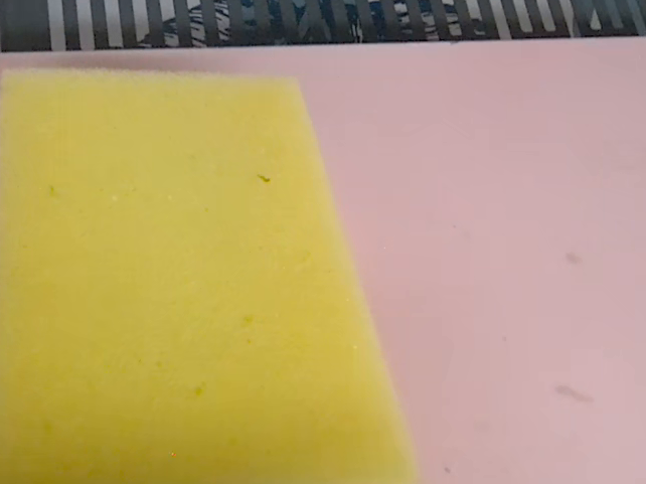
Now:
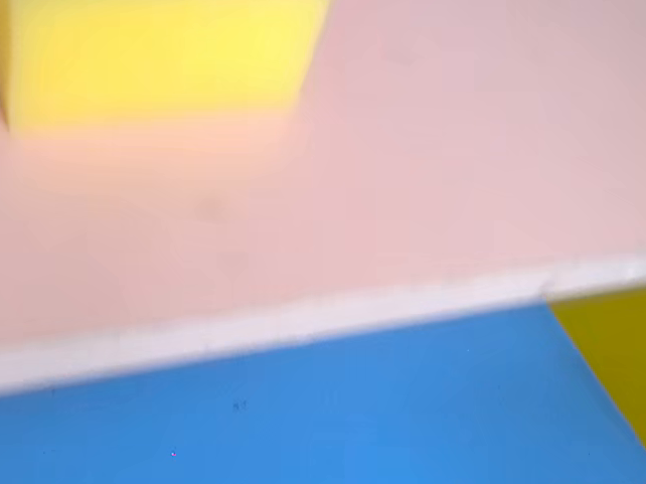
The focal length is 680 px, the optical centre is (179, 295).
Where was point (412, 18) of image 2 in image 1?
[586, 320]
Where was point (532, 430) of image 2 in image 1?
out of view
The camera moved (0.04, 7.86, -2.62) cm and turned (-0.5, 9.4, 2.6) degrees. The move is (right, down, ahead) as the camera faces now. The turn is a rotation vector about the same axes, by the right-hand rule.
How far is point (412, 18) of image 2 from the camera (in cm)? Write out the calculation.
Match in image 1: (586, 320)
Lens distortion: small, but non-square pixels can throw off triangulation
Estimated depth: about 20.5 cm
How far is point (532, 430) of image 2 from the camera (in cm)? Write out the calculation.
Match in image 1: out of view, so can't triangulate
Estimated depth: about 45.6 cm
